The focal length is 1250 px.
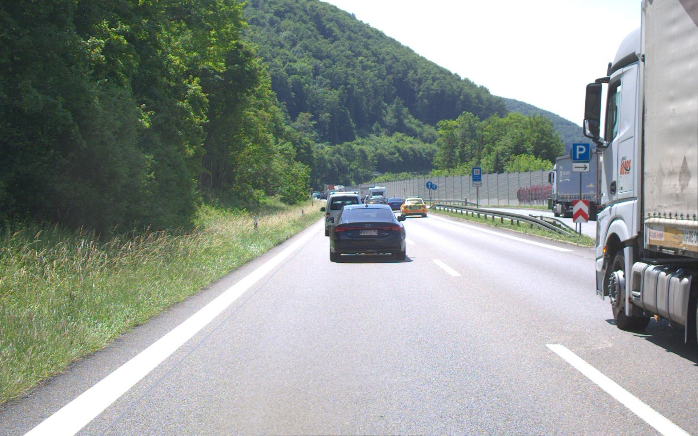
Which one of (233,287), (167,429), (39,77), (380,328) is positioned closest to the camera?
(167,429)

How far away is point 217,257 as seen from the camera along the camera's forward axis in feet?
81.5

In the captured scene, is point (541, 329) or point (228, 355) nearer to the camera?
point (228, 355)

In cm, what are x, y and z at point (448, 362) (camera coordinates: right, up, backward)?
(96, -140, -1179)

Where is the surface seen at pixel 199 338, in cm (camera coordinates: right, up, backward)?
(-162, -136, -1370)

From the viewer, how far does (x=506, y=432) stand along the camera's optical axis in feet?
27.0

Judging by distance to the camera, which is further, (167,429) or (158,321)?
(158,321)

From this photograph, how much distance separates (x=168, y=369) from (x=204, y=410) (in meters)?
2.21

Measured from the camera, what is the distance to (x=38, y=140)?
25769 millimetres

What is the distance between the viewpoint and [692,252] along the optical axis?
11.6 m

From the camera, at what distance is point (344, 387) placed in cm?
1007

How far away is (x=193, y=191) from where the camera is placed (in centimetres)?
4537

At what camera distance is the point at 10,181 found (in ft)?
83.4

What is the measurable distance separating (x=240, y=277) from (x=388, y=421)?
15.9 m

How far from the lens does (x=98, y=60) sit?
28751 millimetres

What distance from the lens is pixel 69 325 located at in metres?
12.6

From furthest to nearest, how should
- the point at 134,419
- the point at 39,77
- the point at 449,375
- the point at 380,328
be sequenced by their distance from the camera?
1. the point at 39,77
2. the point at 380,328
3. the point at 449,375
4. the point at 134,419

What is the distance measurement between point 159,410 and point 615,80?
787cm

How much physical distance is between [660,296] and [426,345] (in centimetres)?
252

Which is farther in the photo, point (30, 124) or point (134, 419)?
point (30, 124)

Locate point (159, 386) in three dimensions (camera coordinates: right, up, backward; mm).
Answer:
(-1524, -1397, -10106)

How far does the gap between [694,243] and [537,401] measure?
3.05m

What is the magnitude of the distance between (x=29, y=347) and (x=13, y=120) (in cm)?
1657
